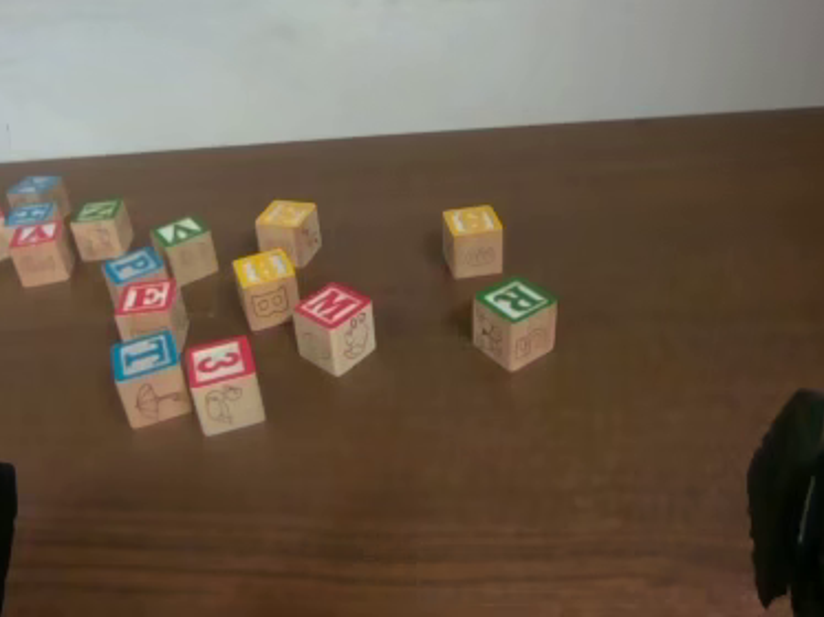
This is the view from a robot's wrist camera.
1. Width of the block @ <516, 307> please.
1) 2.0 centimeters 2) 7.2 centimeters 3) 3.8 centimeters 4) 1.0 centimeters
3)
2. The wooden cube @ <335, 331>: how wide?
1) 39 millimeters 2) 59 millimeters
1)
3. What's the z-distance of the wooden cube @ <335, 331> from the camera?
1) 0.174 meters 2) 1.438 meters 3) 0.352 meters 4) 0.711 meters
3)
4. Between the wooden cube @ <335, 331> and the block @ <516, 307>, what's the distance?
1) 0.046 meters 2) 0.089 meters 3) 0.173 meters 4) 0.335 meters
2)
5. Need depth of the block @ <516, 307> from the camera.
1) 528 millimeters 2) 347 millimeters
2)
